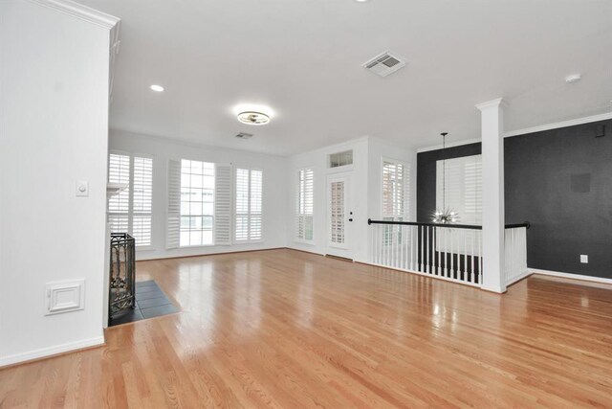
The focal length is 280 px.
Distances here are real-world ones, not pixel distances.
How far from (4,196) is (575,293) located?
20.4 feet

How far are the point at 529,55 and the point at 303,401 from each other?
362cm

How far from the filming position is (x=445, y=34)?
242cm

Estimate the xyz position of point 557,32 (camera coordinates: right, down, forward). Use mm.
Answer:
(2172, -1489, 2387)

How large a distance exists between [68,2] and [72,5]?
27 mm

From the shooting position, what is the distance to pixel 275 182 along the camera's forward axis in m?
7.83

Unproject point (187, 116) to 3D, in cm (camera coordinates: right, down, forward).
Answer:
(-197, -147, 461)

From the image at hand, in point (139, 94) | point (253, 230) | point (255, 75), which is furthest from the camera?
point (253, 230)

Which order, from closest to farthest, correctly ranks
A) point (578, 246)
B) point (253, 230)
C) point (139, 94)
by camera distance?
point (139, 94) < point (578, 246) < point (253, 230)

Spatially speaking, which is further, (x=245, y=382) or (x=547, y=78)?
(x=547, y=78)

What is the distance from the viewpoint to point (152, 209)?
19.2 feet

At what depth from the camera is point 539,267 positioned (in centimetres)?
493

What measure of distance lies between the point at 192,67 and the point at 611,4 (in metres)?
3.67

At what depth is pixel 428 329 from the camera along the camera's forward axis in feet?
8.54

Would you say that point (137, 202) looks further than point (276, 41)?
Yes

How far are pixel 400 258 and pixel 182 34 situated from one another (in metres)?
5.04

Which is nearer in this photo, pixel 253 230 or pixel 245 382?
pixel 245 382

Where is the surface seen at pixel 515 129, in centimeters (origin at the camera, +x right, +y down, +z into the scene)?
(394, -140, 518)

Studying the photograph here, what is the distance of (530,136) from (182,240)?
737 cm

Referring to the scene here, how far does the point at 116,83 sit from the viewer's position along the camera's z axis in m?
3.42

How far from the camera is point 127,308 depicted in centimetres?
304

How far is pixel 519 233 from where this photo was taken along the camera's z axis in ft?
15.5

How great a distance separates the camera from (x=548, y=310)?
3.13 meters
